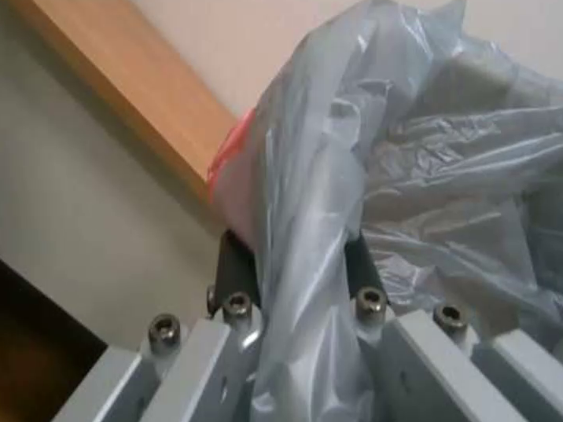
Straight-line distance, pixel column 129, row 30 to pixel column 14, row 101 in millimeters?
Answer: roughly 176 mm
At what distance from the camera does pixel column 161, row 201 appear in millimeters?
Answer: roughly 332 mm
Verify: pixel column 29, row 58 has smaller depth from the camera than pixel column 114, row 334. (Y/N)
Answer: Y
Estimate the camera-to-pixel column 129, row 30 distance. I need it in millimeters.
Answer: roughly 429 mm
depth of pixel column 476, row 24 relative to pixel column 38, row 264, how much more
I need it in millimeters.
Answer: roughly 330 mm
